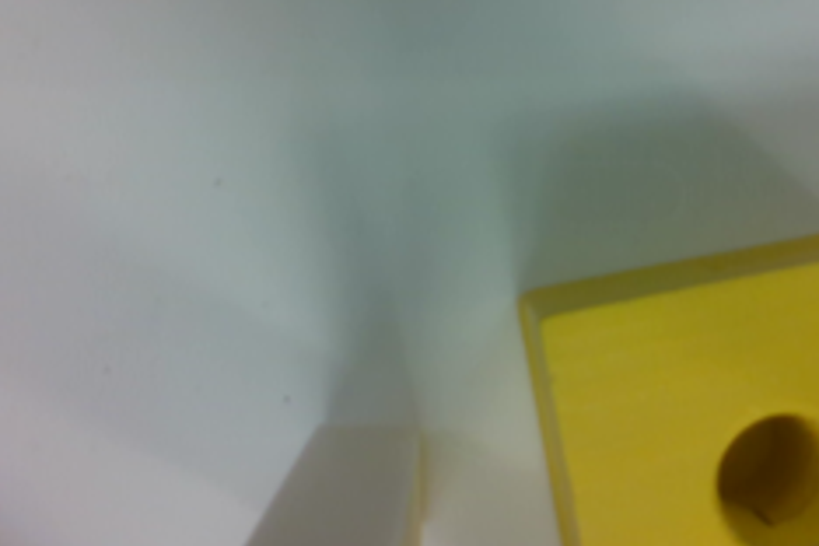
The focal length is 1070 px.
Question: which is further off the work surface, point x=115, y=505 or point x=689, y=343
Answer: It's point x=689, y=343.

